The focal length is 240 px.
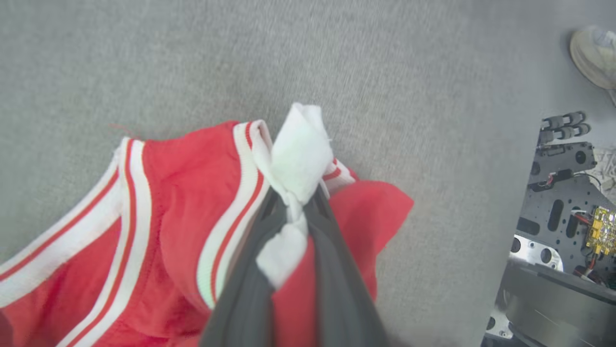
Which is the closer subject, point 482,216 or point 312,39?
point 312,39

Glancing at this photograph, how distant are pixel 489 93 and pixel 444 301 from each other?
0.553ft

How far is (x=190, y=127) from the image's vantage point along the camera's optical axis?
0.506ft

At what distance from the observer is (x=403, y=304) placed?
0.169 meters

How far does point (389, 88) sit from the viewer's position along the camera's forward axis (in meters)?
0.168

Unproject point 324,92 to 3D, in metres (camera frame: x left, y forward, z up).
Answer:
(-0.012, 0.162, 0.051)

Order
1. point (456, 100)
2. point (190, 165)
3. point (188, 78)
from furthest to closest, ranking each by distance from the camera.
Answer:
point (456, 100) > point (188, 78) > point (190, 165)

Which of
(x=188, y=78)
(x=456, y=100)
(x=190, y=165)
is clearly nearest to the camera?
(x=190, y=165)

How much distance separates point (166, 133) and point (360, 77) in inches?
5.40

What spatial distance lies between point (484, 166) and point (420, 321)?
0.427ft

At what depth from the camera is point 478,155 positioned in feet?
0.597

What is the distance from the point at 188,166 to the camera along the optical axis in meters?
0.136

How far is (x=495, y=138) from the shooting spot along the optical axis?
0.185 m

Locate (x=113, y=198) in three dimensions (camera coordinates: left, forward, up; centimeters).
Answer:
(12.0, 14.4, -2.0)

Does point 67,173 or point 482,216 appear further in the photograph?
point 482,216

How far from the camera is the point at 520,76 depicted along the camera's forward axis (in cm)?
19.1

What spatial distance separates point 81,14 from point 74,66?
4.0 cm

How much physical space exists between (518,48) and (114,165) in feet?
1.064

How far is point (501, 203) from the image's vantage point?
18.7 centimetres

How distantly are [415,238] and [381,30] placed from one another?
0.154 m

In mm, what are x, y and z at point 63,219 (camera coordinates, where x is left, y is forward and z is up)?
(158, 146, -34)

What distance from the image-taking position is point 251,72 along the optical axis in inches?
6.23

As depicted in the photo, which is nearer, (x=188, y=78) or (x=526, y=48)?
(x=188, y=78)
